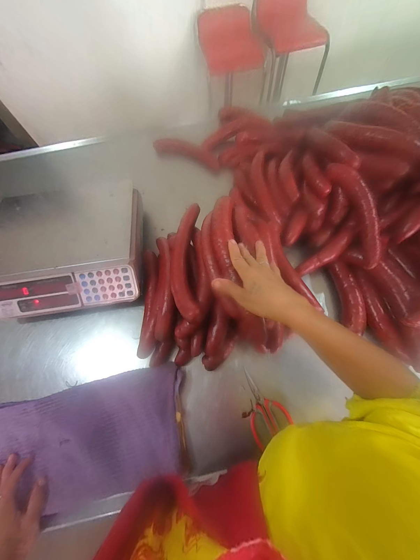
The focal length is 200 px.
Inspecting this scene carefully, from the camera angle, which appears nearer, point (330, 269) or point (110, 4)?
point (330, 269)

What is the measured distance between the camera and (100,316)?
512 mm

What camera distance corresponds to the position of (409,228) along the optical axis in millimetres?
429

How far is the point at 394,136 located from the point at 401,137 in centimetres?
1.3

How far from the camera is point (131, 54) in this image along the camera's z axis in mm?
1575

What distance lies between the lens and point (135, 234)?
1.733 feet

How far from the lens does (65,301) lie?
47.3cm

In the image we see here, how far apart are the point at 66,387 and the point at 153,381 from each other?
200mm

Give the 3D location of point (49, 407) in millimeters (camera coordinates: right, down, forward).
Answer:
(-338, 267, 427)

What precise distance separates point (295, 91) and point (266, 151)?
130.4 cm

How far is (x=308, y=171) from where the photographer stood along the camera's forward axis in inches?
20.22

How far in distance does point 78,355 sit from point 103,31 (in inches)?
90.25

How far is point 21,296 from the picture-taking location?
1.527 feet

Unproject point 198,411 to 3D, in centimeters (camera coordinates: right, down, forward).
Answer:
(-2.4, 26.8, 41.6)

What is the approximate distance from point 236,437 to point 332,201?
56.0 centimetres

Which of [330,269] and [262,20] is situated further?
[262,20]

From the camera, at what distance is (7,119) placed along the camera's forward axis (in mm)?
1604

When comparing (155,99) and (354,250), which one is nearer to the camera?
(354,250)

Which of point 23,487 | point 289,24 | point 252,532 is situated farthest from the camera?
point 289,24

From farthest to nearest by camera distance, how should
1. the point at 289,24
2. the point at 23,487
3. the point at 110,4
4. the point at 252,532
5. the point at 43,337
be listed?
the point at 110,4 > the point at 289,24 > the point at 43,337 > the point at 23,487 > the point at 252,532

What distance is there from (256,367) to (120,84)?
2.407 m

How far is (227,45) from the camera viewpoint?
4.591 ft

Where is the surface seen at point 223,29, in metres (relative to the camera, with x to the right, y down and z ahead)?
(0.086, -1.652, 1.341)
